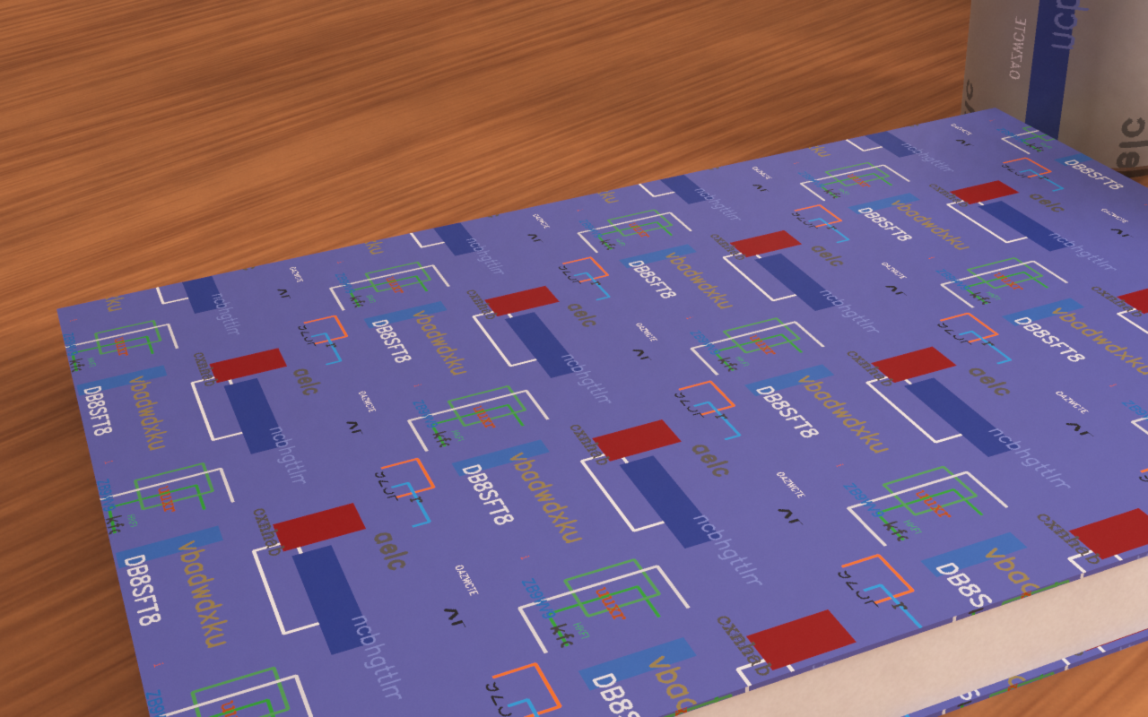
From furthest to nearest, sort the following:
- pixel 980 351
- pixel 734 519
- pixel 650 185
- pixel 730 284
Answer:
pixel 650 185 → pixel 730 284 → pixel 980 351 → pixel 734 519

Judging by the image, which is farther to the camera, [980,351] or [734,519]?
[980,351]

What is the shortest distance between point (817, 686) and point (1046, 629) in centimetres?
4.1

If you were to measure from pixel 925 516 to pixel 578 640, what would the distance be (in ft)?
0.202

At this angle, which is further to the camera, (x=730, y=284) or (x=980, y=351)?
(x=730, y=284)

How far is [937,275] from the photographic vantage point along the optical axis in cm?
30.5

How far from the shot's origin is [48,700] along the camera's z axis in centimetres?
23.6

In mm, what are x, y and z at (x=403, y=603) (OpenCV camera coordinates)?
(-26, 37, 223)

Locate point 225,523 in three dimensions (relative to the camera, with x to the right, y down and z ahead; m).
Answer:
(-0.058, 0.027, 0.242)

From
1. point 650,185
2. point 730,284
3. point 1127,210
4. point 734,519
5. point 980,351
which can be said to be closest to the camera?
point 734,519

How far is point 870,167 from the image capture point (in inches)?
13.93

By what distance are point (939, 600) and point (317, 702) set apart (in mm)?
92

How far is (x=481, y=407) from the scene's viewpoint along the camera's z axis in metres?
0.269

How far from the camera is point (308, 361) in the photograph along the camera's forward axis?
0.286 m

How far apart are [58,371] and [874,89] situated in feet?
0.843

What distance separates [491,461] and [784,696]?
70 millimetres

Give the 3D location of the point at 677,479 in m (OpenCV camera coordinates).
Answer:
(0.017, 0.020, 0.247)

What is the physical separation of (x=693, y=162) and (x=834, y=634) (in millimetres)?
219

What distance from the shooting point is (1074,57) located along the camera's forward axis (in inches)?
14.57

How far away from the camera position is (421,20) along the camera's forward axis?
53.1 centimetres

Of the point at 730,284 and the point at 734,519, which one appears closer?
the point at 734,519

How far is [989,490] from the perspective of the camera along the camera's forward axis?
24.1 centimetres

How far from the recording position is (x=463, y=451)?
25.7cm
